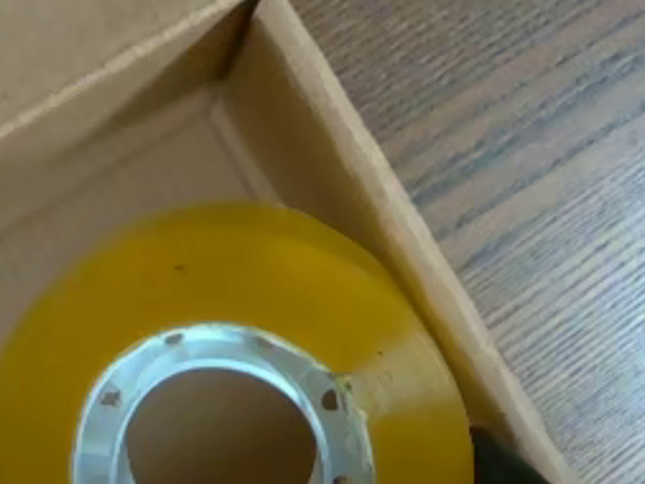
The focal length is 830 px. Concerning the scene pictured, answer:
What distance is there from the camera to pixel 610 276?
210 mm

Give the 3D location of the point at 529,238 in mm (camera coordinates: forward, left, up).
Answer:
(206, -49, 1)

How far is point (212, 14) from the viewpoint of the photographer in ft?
0.306

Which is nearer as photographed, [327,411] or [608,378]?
[327,411]

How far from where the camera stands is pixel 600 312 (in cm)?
21.0

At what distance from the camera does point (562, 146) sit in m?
0.206

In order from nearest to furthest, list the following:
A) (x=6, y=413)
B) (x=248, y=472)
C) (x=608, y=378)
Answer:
(x=6, y=413) → (x=248, y=472) → (x=608, y=378)

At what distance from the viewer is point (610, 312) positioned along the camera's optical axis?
0.689ft

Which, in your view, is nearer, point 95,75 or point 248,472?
point 95,75

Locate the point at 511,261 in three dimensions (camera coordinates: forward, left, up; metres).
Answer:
(0.205, -0.044, -0.004)

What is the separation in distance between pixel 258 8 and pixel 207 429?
4.60 inches

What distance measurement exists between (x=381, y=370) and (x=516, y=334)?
12.9 cm

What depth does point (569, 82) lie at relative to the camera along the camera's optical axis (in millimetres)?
206

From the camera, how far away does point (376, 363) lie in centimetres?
8.3

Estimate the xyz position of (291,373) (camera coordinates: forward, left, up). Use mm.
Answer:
(83, 3, -13)

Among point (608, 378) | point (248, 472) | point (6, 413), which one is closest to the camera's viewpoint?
point (6, 413)

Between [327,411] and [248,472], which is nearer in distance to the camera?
[327,411]

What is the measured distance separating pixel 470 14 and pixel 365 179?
4.70 inches

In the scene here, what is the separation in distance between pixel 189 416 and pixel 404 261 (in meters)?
0.101

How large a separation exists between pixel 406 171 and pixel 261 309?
0.123 meters

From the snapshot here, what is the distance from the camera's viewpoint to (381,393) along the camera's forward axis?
0.084m

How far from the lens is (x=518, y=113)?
204 millimetres

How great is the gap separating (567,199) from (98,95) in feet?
0.453
